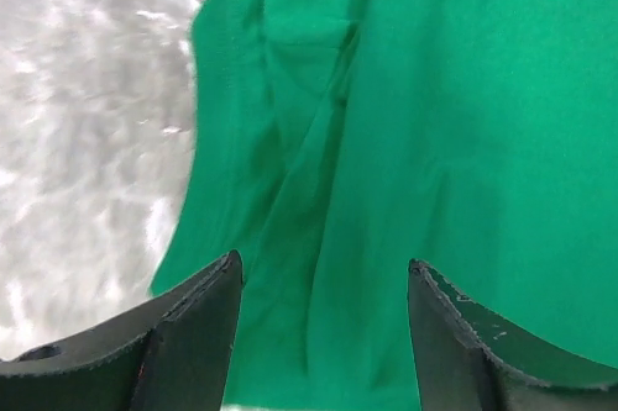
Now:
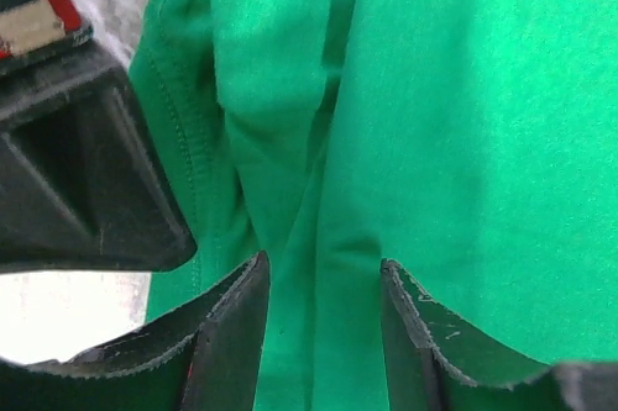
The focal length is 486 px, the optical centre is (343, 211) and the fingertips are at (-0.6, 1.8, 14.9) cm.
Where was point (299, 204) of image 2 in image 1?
[315, 115]
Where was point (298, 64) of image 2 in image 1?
[323, 12]
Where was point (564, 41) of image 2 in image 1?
[517, 12]
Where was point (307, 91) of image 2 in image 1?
[327, 29]
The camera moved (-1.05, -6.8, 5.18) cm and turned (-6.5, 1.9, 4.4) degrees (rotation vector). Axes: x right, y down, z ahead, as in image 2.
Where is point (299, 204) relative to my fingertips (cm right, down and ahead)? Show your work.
Match in image 1: (315, 115)
Lens distortion: small
Corrected for the turn = (315, 115) rotated by (6.5, -1.9, -4.4) degrees = (288, 59)
Disparity in y = 59 - 204 = -145 px
Pixels from centre = 59 - 211 = -152 px
Depth = (focal length * move down - pixels from centre * move ahead) / disparity = (486 * (-6.8) - (-152) * 5.18) / (-145) = (-3304.8 - (-787.36)) / (-145) = -2517.44 / (-145) = 17.4 cm
Right of the camera = (x - centre x) * depth / focal length = (299 - 343) * 17.4 / 486 = -1.6 cm
Down from the camera = (y - centre y) * depth / focal length = (204 - 211) * 17.4 / 486 = -0.3 cm
From the fingertips = (right, down, depth) - fingertips = (-1.6, -0.3, 17.4) - (-0.6, 1.8, 14.9) = (-1.0, -2.1, 2.5) cm
Between the fingers? no
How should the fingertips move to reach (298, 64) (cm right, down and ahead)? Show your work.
Match in image 1: (323, 12)
Lens distortion: small
Corrected for the turn = (323, 12) rotated by (6.5, -1.9, -4.4) degrees = (287, -53)
Disparity in y = -53 - 64 = -117 px
Pixels from centre = -53 - 211 = -264 px
Depth = (focal length * move down - pixels from centre * move ahead) / disparity = (486 * (-6.8) - (-264) * 5.18) / (-117) = (-3304.8 - (-1367.52)) / (-117) = -1937.28 / (-117) = 16.6 cm
Right of the camera = (x - centre x) * depth / focal length = (298 - 343) * 16.6 / 486 = -1.5 cm
Down from the camera = (y - centre y) * depth / focal length = (64 - 211) * 16.6 / 486 = -5.0 cm
From the fingertips = (right, down, depth) - fingertips = (-1.5, -5.0, 16.6) - (-0.6, 1.8, 14.9) = (-0.9, -6.8, 1.7) cm
Between the fingers? no
